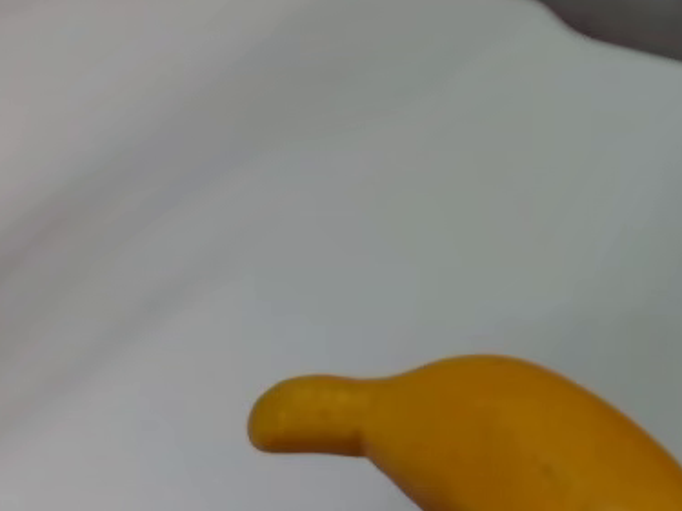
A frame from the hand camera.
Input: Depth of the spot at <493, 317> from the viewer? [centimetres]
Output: about 39.4 centimetres
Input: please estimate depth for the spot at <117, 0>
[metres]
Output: about 0.607 metres
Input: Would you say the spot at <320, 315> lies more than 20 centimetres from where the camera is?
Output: yep
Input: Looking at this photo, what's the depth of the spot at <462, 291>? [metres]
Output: about 0.406 metres
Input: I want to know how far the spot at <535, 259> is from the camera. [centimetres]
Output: about 41.4 centimetres
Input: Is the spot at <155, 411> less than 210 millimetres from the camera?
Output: nope
